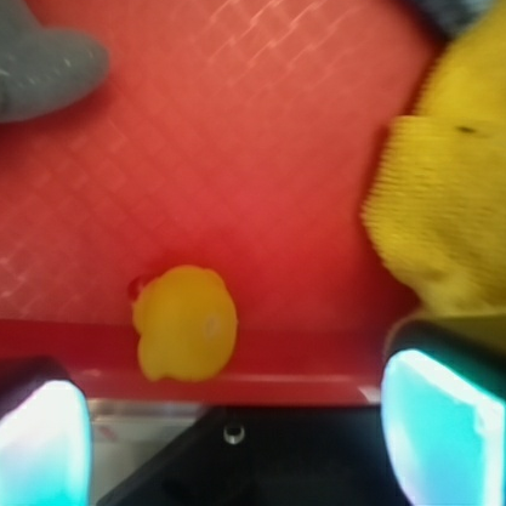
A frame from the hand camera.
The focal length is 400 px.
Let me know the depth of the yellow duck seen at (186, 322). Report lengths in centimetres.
Close to 10.8 cm.
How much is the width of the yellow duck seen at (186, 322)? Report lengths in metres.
I'd put it at 0.029 m.
